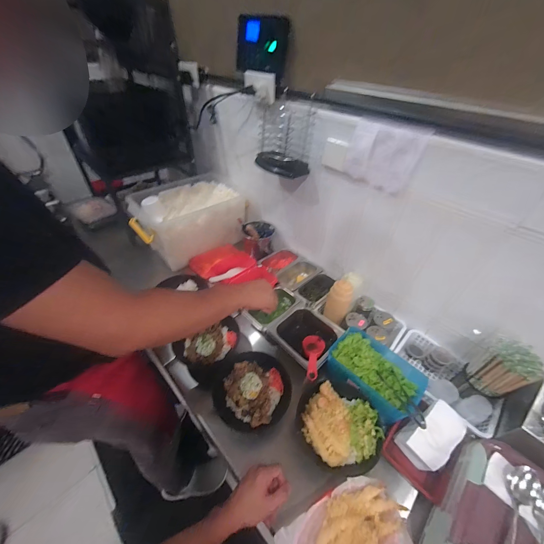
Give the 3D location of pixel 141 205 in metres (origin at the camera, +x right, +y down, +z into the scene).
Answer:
(-0.491, -0.248, 0.917)

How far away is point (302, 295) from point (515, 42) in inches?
28.05

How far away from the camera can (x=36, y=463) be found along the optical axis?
1065 mm

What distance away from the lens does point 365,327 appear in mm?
712

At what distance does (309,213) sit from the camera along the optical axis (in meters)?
0.85

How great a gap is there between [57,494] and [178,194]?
4.499 feet

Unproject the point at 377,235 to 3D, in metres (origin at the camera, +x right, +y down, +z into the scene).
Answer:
(0.301, -0.104, 0.695)

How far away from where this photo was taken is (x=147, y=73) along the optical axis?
45.57 inches

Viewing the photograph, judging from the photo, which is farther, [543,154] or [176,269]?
[176,269]

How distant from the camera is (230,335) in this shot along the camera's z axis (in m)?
0.71

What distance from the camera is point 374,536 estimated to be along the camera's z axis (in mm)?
428

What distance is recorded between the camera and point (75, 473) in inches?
42.64

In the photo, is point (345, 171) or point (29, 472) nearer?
point (345, 171)

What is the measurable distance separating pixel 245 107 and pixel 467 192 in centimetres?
74.5

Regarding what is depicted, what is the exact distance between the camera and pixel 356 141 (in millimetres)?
617

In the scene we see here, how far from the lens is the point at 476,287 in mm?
575

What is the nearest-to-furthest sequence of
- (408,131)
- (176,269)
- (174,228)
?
(408,131), (174,228), (176,269)

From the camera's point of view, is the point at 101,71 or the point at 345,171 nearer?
the point at 345,171

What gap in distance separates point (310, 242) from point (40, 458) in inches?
59.08

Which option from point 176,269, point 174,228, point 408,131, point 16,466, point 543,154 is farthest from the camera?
point 16,466

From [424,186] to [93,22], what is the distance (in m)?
1.39

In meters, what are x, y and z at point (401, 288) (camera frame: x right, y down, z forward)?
(0.380, 0.048, 0.718)

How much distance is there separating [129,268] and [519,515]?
4.335 feet
